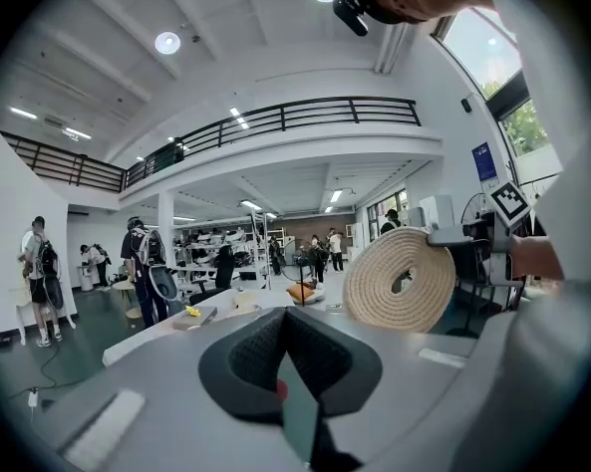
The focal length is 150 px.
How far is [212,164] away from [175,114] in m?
2.916

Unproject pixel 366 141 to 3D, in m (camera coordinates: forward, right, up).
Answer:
(1.928, 1.072, 1.398)

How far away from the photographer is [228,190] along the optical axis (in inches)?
150.76

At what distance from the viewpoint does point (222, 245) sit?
7.691ft

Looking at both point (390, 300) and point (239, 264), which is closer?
point (390, 300)

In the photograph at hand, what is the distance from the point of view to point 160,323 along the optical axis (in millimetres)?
645

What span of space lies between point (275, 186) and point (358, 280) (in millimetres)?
4015

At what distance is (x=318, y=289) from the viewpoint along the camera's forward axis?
3.512 meters

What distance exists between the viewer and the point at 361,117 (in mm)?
2141

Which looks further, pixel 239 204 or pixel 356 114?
pixel 239 204

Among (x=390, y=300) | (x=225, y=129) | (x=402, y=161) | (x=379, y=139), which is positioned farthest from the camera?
(x=402, y=161)

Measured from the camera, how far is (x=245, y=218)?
2.293m

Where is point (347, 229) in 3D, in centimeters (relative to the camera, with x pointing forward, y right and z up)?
(576.6, 203.3, 25.0)

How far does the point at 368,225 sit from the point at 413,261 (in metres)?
5.701

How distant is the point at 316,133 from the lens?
76.46 inches

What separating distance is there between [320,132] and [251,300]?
228.2 cm

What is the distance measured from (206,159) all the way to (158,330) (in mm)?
2569

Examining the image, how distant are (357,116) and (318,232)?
13.927ft

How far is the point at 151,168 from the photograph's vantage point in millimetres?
2719

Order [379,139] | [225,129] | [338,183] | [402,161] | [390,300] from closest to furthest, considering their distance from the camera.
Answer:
[390,300] < [379,139] < [225,129] < [402,161] < [338,183]

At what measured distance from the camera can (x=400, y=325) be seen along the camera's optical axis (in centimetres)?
19.4

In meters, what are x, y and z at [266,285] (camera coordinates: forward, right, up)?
(2.804, -0.553, -0.960)

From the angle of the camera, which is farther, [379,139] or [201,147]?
[201,147]
